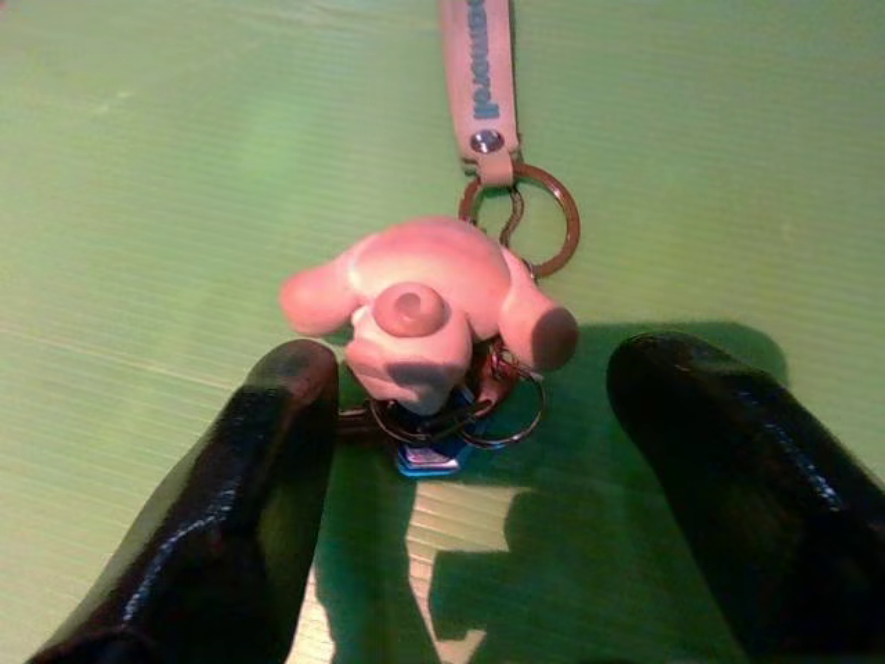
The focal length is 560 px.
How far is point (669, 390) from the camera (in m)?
0.085
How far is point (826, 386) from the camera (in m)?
0.106
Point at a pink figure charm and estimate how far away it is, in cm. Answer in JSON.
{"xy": [422, 309], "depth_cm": 9.2}
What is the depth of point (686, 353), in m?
0.086
